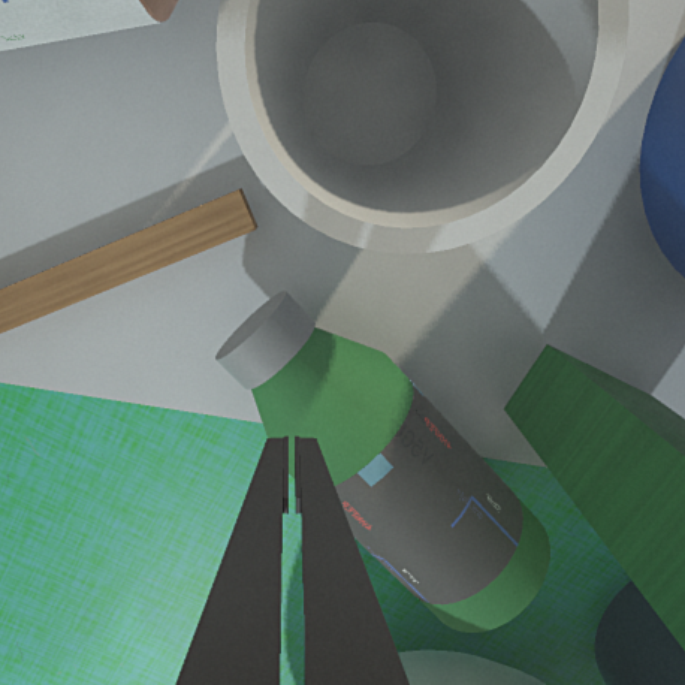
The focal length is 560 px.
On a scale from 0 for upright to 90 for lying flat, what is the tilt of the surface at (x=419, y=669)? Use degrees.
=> 24
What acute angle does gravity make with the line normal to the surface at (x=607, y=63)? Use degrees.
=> 0
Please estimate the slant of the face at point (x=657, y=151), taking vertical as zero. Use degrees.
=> 13
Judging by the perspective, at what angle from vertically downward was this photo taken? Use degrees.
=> 20
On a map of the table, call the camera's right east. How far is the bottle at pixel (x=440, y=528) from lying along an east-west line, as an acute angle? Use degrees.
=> 49
